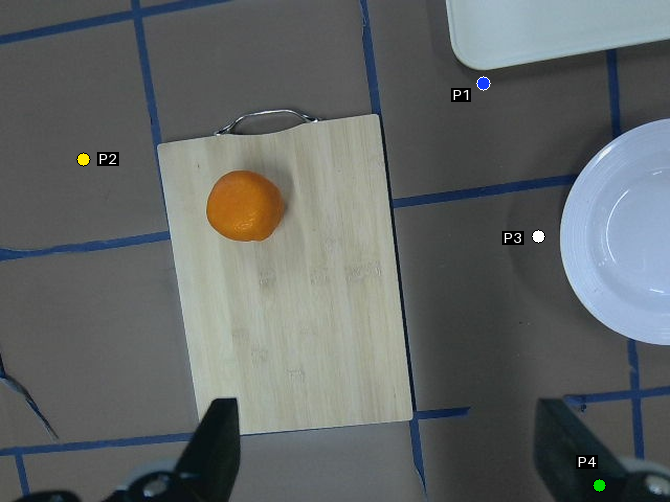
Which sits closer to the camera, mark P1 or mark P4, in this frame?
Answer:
Mark P4.
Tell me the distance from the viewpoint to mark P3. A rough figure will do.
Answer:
52cm.
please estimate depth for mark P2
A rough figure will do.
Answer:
55cm.
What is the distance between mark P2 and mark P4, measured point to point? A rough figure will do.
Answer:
58cm.
